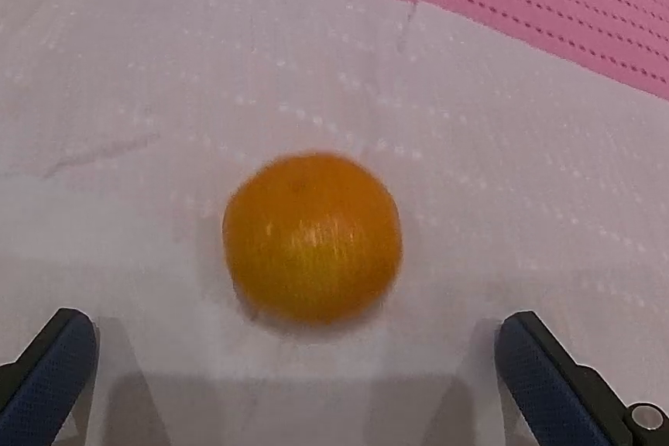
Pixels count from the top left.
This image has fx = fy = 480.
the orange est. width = 3.8 centimetres
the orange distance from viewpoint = 9.3 centimetres
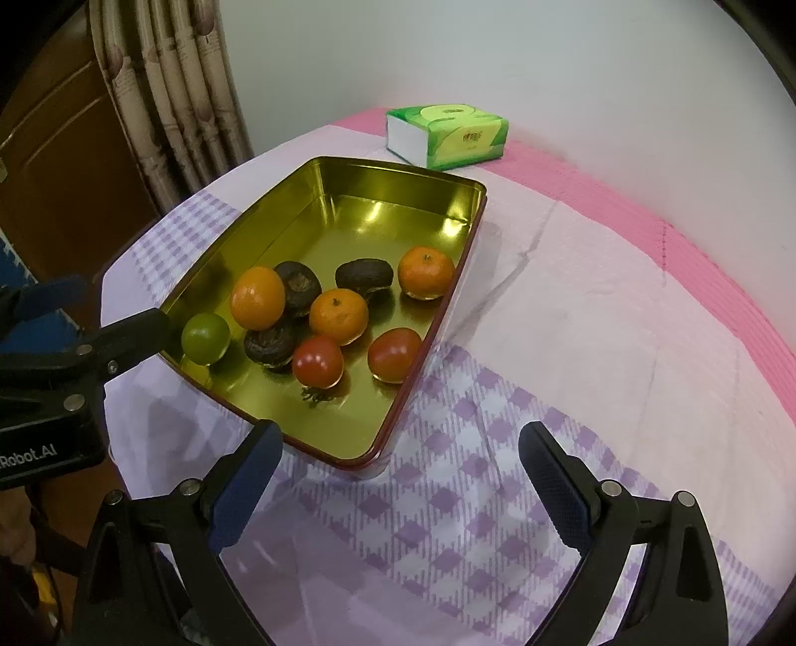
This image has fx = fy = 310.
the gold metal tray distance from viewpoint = 27.7 centimetres
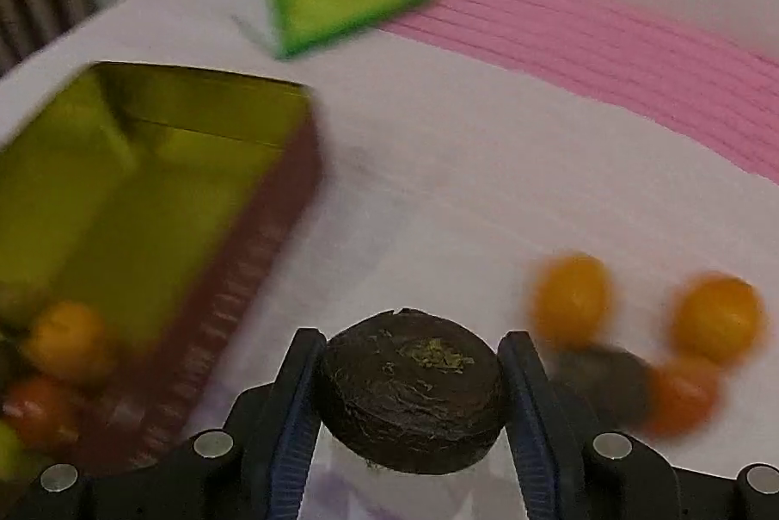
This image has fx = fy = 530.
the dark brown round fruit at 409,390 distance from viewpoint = 9.8 centimetres
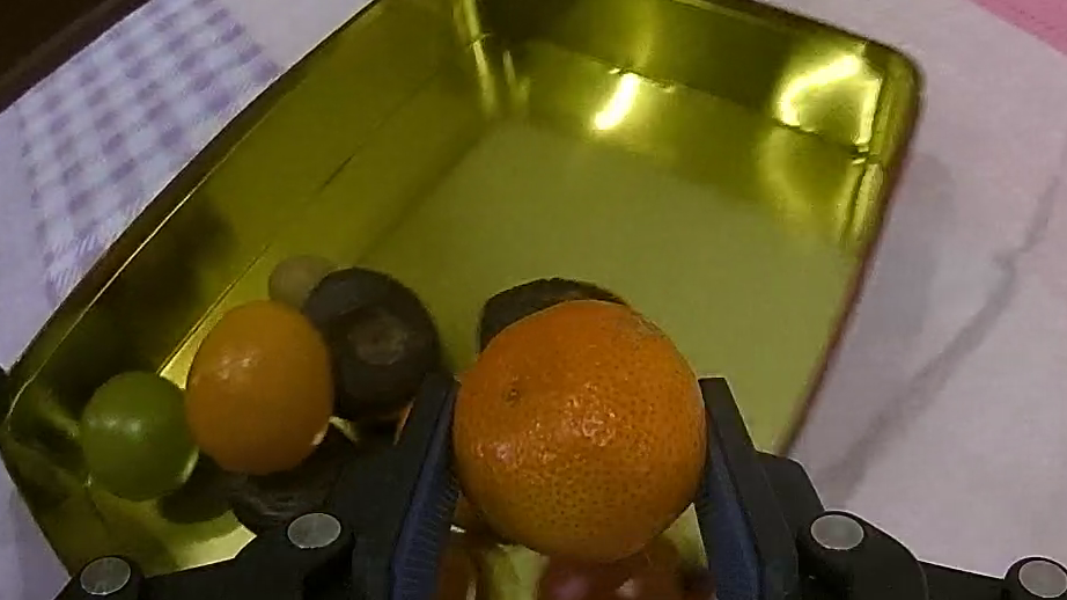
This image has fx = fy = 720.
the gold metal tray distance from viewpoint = 25.2 centimetres
